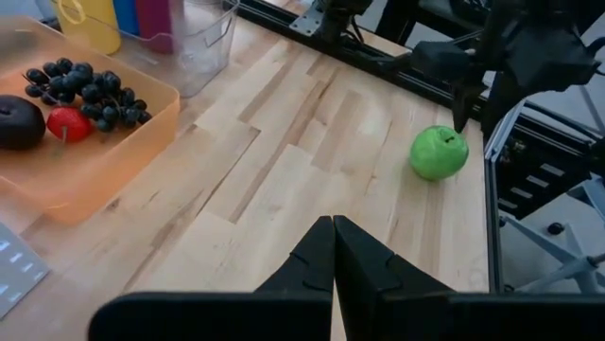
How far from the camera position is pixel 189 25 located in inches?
17.25

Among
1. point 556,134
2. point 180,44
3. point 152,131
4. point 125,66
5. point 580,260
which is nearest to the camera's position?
point 152,131

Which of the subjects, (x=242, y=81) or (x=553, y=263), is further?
(x=553, y=263)

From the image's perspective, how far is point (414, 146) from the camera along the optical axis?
0.465 meters

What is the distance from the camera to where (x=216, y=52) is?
478 millimetres

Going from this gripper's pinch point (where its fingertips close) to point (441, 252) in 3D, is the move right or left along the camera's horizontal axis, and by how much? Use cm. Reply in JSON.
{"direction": "right", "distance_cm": 17.0}

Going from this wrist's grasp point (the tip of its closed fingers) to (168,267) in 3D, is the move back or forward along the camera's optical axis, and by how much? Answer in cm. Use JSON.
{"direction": "forward", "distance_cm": 19.9}

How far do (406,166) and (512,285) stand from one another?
4.521 ft

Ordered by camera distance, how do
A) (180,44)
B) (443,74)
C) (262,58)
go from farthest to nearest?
1. (262,58)
2. (180,44)
3. (443,74)

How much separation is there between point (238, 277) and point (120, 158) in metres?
0.175

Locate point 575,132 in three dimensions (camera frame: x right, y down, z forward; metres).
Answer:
(0.582, -0.089, 0.652)

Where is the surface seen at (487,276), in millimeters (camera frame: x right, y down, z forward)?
(238, 134, 396)

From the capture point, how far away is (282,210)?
0.384 m

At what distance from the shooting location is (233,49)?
571 mm

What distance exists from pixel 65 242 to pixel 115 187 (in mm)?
70

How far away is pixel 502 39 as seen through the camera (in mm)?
310

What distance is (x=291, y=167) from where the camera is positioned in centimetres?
43.0

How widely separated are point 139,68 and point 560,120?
2.770ft

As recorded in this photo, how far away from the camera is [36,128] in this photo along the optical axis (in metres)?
0.334

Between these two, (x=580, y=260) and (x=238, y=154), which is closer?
(x=238, y=154)

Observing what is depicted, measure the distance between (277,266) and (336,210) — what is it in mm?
111

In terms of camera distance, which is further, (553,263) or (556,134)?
(553,263)

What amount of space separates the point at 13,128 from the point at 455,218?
55.1 cm

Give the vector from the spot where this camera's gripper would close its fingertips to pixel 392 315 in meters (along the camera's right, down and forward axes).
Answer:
(0.005, 0.006, -0.057)

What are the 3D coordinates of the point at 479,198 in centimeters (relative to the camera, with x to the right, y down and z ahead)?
(27.9, 4.0, 48.5)

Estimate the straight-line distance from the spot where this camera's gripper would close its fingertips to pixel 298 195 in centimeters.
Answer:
29.4

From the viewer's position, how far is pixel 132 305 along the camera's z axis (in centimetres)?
3.5
